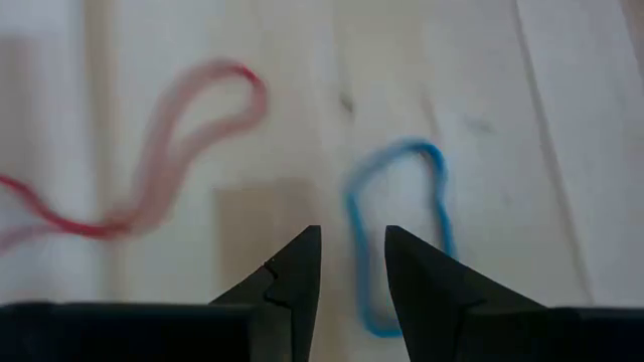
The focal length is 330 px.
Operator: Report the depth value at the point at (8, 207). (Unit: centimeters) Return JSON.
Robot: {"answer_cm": 12.1}
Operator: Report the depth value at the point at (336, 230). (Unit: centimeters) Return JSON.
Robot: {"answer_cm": 12.2}
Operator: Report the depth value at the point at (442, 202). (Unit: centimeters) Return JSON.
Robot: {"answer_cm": 12.4}
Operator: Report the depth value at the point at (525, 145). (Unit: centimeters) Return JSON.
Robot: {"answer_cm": 12.7}
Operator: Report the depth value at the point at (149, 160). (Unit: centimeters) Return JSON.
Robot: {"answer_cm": 12.4}
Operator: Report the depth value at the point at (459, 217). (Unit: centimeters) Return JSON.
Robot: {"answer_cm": 12.3}
